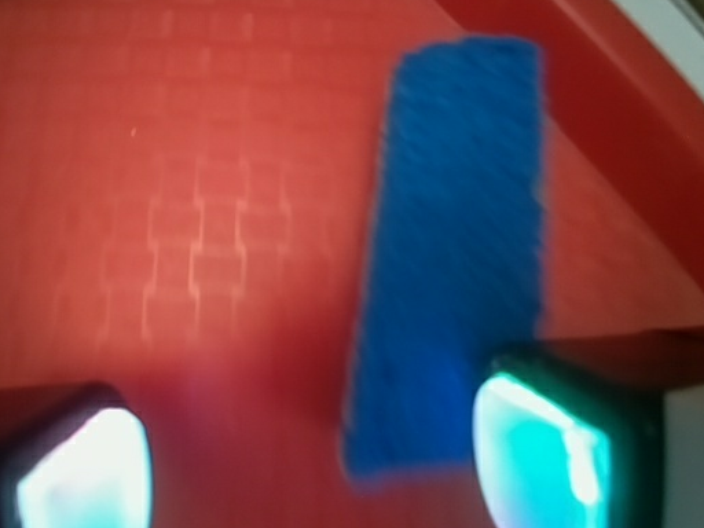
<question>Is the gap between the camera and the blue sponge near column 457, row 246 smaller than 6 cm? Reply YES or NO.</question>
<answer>NO</answer>
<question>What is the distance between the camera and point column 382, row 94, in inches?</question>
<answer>It's roughly 4.6 in from the lens.</answer>
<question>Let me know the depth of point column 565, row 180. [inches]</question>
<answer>It's roughly 4.6 in from the lens.</answer>
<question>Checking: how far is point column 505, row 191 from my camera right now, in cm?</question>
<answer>Its depth is about 10.8 cm.</answer>
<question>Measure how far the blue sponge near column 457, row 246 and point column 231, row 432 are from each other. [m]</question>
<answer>approx 0.067 m</answer>
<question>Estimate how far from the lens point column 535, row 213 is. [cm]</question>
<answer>I'd say 10.8 cm.</answer>
